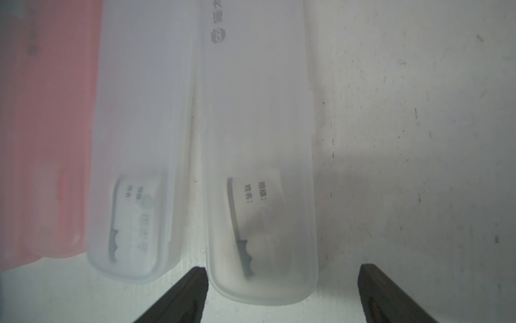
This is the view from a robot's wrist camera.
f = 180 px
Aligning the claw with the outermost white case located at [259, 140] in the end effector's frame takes 0.010 m to the left and 0.049 m up.
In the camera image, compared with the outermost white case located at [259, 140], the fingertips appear lower.
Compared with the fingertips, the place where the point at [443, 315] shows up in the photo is lower.
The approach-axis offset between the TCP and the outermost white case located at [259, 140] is 0.054 m.
